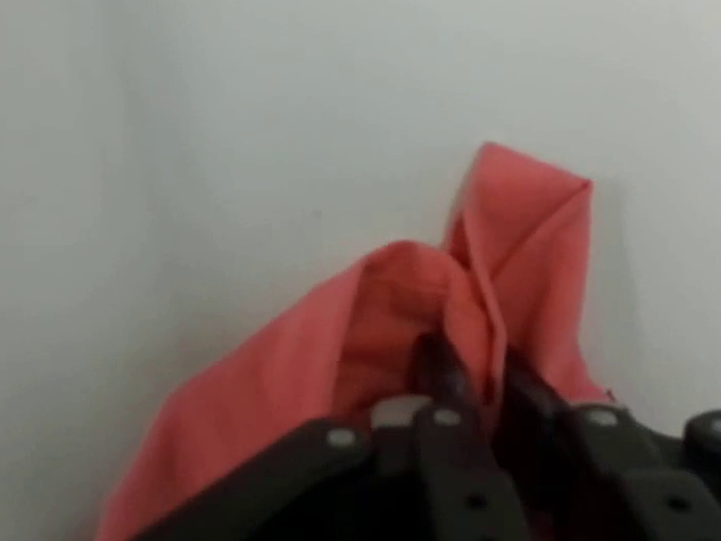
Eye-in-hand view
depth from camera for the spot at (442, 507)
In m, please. 0.097 m.
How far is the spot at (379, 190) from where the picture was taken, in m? 0.175 m.
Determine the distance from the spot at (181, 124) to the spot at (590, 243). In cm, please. 9.7 cm.
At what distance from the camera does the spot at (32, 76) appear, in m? 0.166 m.
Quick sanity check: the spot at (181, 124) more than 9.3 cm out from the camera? Yes.
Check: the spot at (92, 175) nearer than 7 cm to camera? No.
